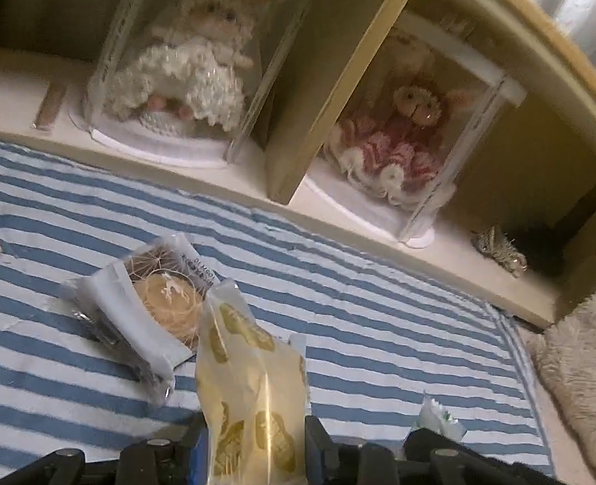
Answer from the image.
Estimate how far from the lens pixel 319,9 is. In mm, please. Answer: 343 mm
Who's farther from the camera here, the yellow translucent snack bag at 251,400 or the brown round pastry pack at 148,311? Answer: the brown round pastry pack
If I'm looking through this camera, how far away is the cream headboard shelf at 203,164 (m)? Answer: 0.373 m
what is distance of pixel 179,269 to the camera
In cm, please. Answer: 24.4 cm
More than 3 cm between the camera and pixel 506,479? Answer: yes
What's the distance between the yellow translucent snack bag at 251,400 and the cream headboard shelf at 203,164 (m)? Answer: 0.289 m
